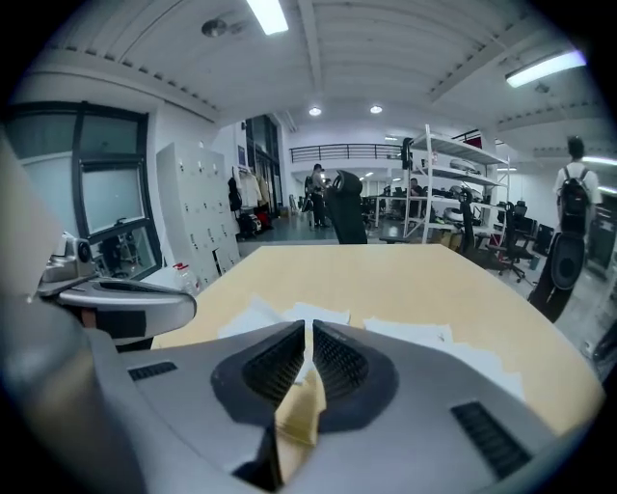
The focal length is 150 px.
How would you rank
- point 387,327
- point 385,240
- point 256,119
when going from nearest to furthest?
point 387,327, point 385,240, point 256,119

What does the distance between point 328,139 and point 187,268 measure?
5.27 metres

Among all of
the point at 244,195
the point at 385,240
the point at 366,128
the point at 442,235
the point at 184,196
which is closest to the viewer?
the point at 385,240

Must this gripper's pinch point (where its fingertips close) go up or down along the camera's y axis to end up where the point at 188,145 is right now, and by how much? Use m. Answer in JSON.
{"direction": "up", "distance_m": 1.196}

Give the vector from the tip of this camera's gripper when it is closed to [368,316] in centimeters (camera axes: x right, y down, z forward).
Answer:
(13.5, 9.0, 17.1)

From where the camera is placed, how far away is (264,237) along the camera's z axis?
2840 mm

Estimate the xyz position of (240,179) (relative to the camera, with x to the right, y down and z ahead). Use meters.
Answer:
(-1.297, -1.331, 2.524)

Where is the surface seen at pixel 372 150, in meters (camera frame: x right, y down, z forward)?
(2.228, -3.363, 4.229)

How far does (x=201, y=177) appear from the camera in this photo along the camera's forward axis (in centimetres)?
141.9

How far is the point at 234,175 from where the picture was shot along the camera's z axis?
2356mm

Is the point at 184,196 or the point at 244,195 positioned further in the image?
the point at 244,195

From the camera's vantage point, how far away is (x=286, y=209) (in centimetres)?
505.7

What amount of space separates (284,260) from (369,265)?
0.33 m

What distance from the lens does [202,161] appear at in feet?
4.56

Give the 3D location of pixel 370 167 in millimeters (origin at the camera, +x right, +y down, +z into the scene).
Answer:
(2188, -2833, 4466)

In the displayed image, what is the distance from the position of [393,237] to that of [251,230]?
2.58 metres

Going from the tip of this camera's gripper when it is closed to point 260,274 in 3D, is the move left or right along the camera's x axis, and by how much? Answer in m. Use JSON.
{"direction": "left", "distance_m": 0.157}

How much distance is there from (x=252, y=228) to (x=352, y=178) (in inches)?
95.45

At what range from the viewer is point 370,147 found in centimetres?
418.8

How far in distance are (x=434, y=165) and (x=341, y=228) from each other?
1.73 metres

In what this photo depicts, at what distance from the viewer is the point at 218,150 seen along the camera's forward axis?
2.09 metres

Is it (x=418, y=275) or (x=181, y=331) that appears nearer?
(x=181, y=331)

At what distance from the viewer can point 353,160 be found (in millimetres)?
4465

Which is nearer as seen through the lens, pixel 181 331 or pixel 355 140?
pixel 181 331

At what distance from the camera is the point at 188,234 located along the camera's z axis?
51.81 inches

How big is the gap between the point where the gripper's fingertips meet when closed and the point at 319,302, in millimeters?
249

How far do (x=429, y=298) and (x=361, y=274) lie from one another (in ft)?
0.69
